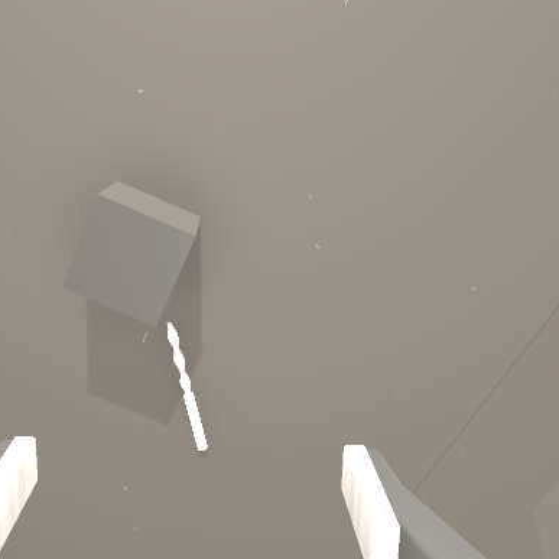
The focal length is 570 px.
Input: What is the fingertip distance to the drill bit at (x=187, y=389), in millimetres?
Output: about 157 mm
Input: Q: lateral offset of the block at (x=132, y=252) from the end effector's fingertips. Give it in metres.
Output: left: 0.032 m
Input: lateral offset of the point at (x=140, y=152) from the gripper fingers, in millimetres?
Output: left: 34 mm
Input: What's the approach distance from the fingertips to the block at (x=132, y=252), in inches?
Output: about 4.0 in
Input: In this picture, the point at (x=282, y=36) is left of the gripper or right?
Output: right
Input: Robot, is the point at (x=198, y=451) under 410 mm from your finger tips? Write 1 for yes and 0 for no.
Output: 1
